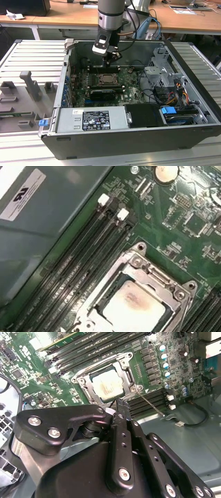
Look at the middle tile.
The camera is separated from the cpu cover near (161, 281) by 23.3 cm.
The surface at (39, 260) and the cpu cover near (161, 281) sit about 10.8 cm from each other.
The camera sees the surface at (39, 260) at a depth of 24.2 cm.
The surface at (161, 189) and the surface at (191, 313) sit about 11.2 cm from each other.
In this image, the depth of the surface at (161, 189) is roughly 23.9 cm.
